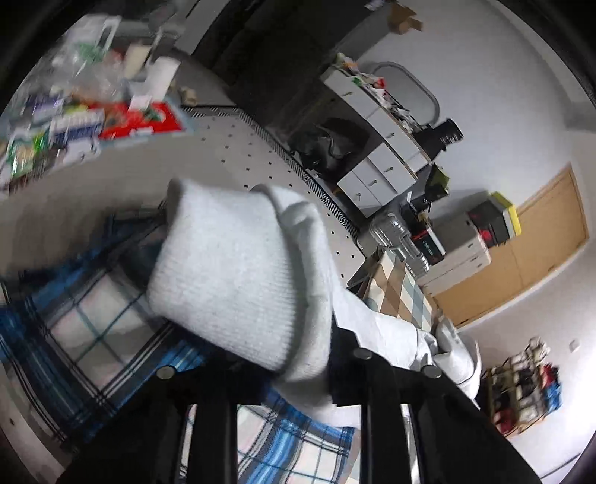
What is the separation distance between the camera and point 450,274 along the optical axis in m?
1.401

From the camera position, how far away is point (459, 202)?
157.5 cm

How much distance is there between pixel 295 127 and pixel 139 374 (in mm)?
1795

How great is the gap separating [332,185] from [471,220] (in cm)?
113.3

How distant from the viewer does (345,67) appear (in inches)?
45.54

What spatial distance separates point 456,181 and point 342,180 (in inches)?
39.89

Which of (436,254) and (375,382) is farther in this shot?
(436,254)

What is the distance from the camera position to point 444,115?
1.310 m

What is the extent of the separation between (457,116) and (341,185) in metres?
1.194

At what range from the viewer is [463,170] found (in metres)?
1.440

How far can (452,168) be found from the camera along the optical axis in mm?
1480

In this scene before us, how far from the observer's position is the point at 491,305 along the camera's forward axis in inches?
69.15

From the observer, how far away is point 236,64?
1370 millimetres

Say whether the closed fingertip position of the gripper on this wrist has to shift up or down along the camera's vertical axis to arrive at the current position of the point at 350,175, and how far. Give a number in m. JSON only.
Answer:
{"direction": "up", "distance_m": 0.570}

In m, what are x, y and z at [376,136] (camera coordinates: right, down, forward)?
(0.523, -0.775, 1.312)

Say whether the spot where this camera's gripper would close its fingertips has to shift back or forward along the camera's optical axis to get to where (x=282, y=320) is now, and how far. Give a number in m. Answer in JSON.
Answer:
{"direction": "back", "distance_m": 0.047}

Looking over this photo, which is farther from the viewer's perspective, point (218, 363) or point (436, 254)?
point (436, 254)

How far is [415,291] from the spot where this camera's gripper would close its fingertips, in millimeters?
553

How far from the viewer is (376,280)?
1.410 ft

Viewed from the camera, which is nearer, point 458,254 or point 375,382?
point 375,382

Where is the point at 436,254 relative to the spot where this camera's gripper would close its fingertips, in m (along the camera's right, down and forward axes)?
(0.844, -0.034, 1.089)

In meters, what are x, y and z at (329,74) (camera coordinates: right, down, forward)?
(0.215, -1.194, 1.181)

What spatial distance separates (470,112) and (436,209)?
923 mm

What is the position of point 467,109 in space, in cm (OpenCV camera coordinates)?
(136.1, -115.9, 117.8)

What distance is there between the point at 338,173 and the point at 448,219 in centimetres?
106.6
